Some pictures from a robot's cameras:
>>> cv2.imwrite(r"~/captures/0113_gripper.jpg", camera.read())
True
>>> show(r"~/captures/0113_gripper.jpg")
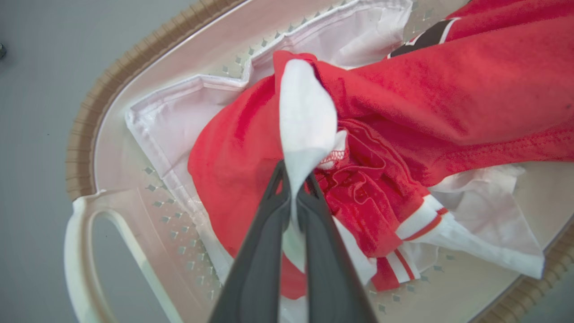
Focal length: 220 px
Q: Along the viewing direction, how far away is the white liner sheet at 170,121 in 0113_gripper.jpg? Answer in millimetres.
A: 168
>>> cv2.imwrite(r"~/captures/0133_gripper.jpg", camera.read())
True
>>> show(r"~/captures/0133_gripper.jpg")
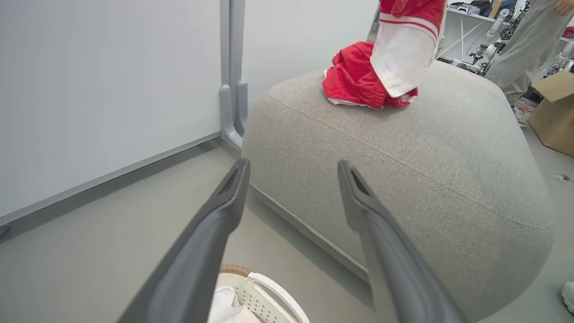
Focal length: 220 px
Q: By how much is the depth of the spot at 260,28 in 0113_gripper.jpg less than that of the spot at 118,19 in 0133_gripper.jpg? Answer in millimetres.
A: 228
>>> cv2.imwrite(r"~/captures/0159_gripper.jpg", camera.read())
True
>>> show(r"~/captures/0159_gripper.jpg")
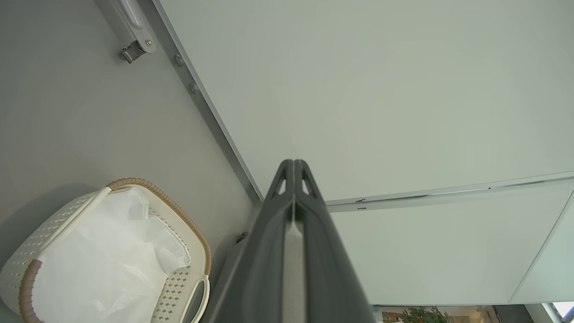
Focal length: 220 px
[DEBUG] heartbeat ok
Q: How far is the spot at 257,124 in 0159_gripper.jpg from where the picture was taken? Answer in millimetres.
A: 729
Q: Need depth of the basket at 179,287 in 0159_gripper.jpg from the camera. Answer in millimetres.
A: 486
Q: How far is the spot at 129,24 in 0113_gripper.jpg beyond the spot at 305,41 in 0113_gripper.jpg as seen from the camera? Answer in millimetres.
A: 62
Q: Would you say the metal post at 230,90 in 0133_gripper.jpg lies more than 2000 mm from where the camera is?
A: nope
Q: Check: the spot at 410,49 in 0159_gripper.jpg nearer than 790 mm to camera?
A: yep
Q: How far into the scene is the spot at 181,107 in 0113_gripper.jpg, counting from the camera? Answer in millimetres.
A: 170
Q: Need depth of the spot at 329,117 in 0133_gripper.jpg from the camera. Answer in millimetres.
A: 386
